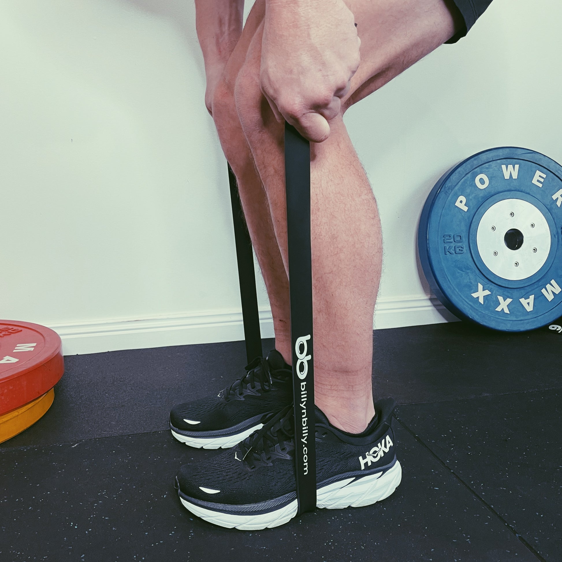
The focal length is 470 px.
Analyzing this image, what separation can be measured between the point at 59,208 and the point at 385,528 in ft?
4.35

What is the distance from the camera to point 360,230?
2.38 feet

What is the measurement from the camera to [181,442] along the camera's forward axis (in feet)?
3.29

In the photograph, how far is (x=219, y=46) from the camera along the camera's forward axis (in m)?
1.07

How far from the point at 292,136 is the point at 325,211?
129mm

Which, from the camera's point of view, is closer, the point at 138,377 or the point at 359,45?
the point at 359,45

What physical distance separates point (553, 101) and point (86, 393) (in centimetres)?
195

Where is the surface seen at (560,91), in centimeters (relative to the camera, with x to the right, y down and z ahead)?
(108, -73, 180)

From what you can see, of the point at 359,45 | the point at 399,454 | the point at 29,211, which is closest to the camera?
the point at 359,45

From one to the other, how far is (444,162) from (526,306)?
0.60 m

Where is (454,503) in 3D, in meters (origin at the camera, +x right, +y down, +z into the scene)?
(0.29, 0.37, 0.78)

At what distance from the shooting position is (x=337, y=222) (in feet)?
2.34

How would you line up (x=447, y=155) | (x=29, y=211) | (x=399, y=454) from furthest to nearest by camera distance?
(x=447, y=155) > (x=29, y=211) > (x=399, y=454)

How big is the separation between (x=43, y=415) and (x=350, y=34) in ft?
3.56

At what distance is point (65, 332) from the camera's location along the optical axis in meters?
1.56

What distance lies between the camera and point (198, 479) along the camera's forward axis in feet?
2.54

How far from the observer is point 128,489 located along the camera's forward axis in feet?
2.78

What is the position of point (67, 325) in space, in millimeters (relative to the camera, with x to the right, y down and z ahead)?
(-713, 149, 1560)

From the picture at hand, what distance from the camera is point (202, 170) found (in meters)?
1.56

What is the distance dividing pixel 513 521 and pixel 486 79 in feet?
5.09

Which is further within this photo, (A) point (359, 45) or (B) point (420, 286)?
(B) point (420, 286)

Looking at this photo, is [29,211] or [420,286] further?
[420,286]

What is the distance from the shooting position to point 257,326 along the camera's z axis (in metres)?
1.11
